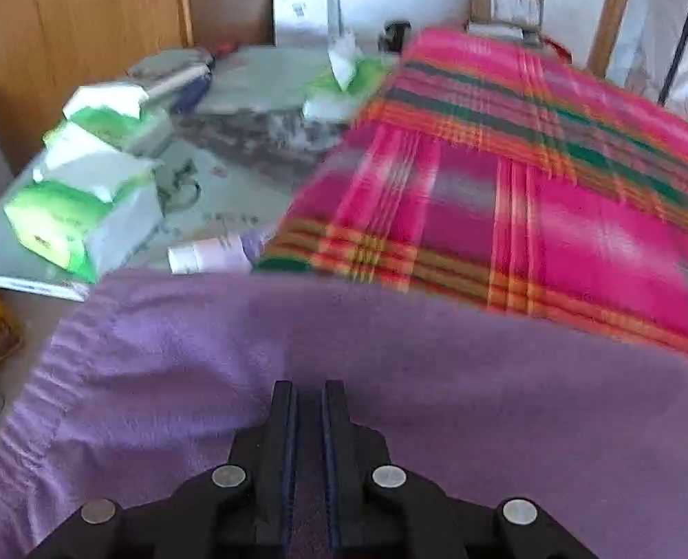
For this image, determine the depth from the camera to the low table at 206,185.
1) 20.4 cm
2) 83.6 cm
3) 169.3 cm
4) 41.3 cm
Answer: 4
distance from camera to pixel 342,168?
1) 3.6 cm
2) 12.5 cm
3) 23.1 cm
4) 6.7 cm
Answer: 3
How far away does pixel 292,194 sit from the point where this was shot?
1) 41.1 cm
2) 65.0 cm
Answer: 1
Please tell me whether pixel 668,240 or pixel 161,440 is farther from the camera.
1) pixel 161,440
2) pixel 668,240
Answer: 2
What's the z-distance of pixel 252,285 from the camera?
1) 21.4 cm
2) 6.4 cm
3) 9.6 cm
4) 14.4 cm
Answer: 4
